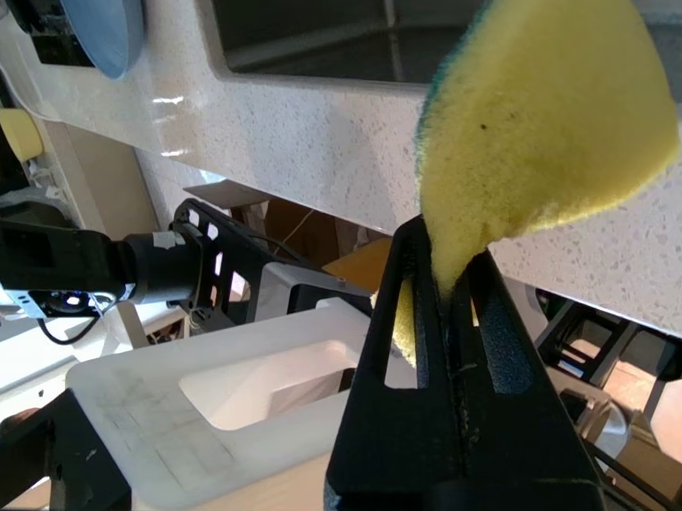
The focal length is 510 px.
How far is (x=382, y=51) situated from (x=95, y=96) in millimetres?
512

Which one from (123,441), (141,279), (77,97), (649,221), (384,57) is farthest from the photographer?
(77,97)

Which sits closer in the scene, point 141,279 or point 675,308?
point 675,308

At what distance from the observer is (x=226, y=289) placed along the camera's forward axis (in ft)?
2.106

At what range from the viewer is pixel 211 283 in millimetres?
654

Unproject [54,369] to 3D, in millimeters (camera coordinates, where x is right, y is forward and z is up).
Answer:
(-1781, 3355, -715)

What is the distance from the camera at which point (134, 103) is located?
0.657 metres

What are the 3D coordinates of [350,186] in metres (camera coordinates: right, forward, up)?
(0.008, 0.376, 0.051)

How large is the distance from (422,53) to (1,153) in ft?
4.052

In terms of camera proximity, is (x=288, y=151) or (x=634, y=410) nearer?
(x=288, y=151)

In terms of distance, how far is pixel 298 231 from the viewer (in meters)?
1.821

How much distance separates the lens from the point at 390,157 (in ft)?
1.084

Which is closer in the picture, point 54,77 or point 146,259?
point 146,259

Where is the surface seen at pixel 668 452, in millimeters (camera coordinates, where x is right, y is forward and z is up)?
(634, 923, -383)

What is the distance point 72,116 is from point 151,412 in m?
0.782

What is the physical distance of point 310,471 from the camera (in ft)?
0.959

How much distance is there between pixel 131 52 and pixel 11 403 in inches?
137.44

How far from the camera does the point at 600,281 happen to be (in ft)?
0.799

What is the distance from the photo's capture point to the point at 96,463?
0.270 metres

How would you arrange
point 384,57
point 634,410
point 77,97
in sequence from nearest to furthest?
point 384,57, point 77,97, point 634,410

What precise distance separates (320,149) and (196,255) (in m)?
0.319

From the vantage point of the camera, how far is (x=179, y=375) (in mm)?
344

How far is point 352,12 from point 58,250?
39.4 centimetres
